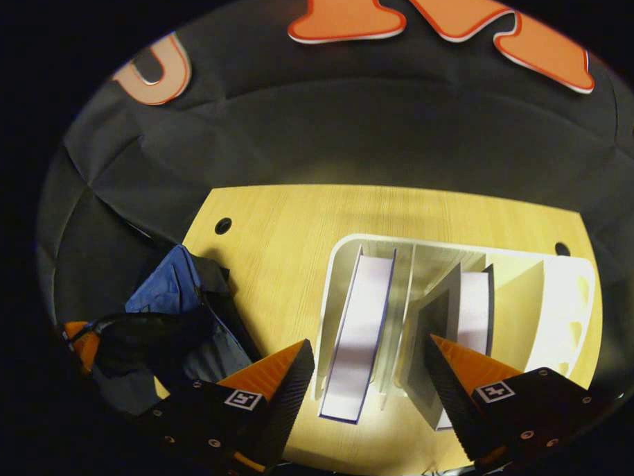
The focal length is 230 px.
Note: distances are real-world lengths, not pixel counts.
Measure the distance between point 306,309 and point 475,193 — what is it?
0.458m

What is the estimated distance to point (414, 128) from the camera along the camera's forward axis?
10.59 inches

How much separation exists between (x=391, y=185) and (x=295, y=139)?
240mm

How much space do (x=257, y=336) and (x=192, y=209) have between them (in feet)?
1.809

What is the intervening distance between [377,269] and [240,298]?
0.370 m

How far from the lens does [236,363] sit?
1.095 feet

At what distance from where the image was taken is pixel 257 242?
50.5cm

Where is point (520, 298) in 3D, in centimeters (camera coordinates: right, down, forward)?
(26.0, 8.9, 18.7)

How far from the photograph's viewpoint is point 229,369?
0.328m

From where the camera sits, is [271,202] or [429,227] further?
[271,202]

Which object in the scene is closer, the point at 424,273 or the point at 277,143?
the point at 424,273

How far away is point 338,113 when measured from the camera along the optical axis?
27.9 cm

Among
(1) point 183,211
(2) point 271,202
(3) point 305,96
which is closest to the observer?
(3) point 305,96

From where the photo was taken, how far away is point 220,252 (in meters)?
0.524

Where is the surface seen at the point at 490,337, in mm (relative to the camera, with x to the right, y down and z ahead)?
(123, 84, 110)

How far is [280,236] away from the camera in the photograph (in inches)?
19.43

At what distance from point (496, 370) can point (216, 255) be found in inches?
22.66

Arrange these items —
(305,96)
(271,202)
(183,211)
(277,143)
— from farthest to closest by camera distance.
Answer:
(183,211) > (271,202) > (277,143) > (305,96)

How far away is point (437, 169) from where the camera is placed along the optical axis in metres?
0.357

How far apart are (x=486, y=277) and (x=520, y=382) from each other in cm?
11.5

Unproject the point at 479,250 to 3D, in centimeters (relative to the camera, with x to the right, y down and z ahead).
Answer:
(18.1, 1.4, 20.2)

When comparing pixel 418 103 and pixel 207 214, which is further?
pixel 207 214

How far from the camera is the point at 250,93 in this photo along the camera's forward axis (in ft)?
0.843
